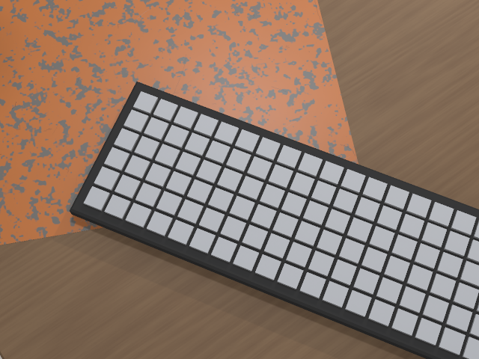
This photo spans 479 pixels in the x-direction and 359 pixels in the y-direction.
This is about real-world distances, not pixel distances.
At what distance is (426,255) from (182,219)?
0.20 meters

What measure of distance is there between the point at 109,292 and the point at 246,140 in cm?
16.9

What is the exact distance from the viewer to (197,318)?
0.60 m

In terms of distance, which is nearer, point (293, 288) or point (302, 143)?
point (293, 288)

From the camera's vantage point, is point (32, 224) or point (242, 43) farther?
point (242, 43)

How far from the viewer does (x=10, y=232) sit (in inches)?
24.66

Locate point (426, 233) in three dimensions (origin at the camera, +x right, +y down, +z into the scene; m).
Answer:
(0.151, 0.044, 0.606)

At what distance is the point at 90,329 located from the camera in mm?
598

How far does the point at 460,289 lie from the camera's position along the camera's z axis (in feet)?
1.94

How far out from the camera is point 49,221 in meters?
0.63

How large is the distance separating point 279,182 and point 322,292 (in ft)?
0.32

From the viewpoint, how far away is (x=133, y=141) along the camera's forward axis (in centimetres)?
63.6

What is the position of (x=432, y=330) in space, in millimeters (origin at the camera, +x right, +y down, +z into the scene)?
(148, 117, 579)

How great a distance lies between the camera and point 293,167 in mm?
627

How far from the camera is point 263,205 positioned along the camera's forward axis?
0.62 meters

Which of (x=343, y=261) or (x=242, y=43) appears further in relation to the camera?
(x=242, y=43)

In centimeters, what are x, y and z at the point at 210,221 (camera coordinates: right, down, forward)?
(-2.3, 3.4, 61.1)

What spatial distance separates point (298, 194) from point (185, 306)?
0.426 feet

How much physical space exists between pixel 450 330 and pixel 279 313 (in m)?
0.13

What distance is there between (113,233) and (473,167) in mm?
311

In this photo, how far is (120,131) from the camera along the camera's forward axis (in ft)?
2.10
